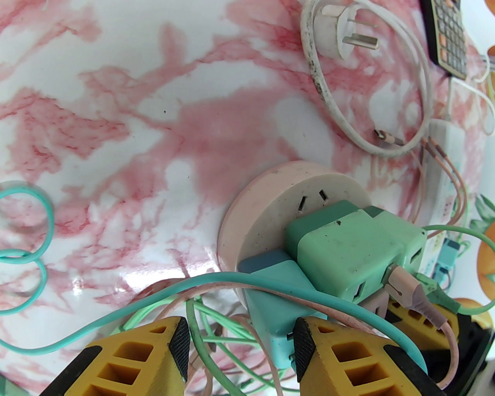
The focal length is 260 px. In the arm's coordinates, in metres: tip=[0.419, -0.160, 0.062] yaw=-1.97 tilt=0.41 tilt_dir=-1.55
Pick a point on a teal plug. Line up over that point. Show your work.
Teal plug: at (270, 305)
Spot straight below the gripper: (186, 249)
Offset right in the image ≈ 0.018 m
Offset up in the image ≈ 0.004 m
Image right, in the arm's axes = (cos(yaw), sin(yaw)) = (cos(-1.97), sin(-1.97)) = (-0.389, -0.921)
Image up, in the arm's axes = (-sin(yaw), cos(yaw)) = (0.921, -0.389)
Move = offset right · image right + offset up · image up = 0.018 · (-0.389, -0.921) + 0.004 · (0.921, -0.389) = (-0.003, -0.018) m
Goal = tip + move = (0.419, -0.160) + (-0.003, -0.018) = (0.416, -0.178) m
Distance to move = √((-0.003)² + (-0.018)²) = 0.018 m
Already lined up (within 0.02 m)? 0.018 < 0.02, so yes
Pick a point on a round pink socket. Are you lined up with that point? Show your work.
Round pink socket: at (270, 201)
Spot straight below the gripper: (186, 249)
Offset right in the image ≈ 0.034 m
Offset up in the image ≈ 0.034 m
Image right, in the arm's axes = (cos(yaw), sin(yaw)) = (cos(-1.97), sin(-1.97)) = (-0.389, -0.921)
Image up, in the arm's axes = (-sin(yaw), cos(yaw)) = (0.921, -0.389)
Move = offset right · image right + offset up · image up = 0.034 · (-0.389, -0.921) + 0.034 · (0.921, -0.389) = (0.018, -0.045) m
Goal = tip + move = (0.419, -0.160) + (0.018, -0.045) = (0.437, -0.205) m
Distance to move = √(0.018² + (-0.045)²) = 0.048 m
Lined up (within 0.02 m)? 0.048 ≥ 0.02, so no
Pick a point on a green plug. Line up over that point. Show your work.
Green plug: at (347, 248)
Spot straight below the gripper: (186, 249)
Offset right in the image ≈ 0.051 m
Offset up in the image ≈ 0.023 m
Image right, in the arm's axes = (cos(yaw), sin(yaw)) = (cos(-1.97), sin(-1.97)) = (-0.389, -0.921)
Image up, in the arm's axes = (-sin(yaw), cos(yaw)) = (0.921, -0.389)
Move = offset right · image right + offset up · image up = 0.051 · (-0.389, -0.921) + 0.023 · (0.921, -0.389) = (0.001, -0.056) m
Goal = tip + move = (0.419, -0.160) + (0.001, -0.056) = (0.420, -0.216) m
Distance to move = √(0.001² + (-0.056)²) = 0.056 m
Already lined up (within 0.02 m)? 0.056 ≥ 0.02, so no
